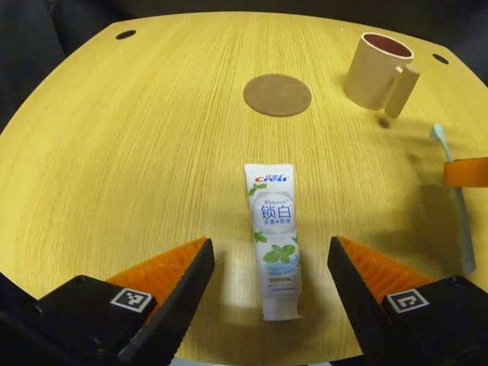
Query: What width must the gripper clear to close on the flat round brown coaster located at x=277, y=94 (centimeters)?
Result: ~9.4cm
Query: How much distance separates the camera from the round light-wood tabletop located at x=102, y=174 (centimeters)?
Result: ~20.9cm
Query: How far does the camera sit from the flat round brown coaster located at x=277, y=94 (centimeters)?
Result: ~30.9cm
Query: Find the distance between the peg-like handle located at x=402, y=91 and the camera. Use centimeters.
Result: ~23.6cm
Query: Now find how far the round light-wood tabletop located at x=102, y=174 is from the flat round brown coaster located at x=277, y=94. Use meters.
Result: ~0.248m
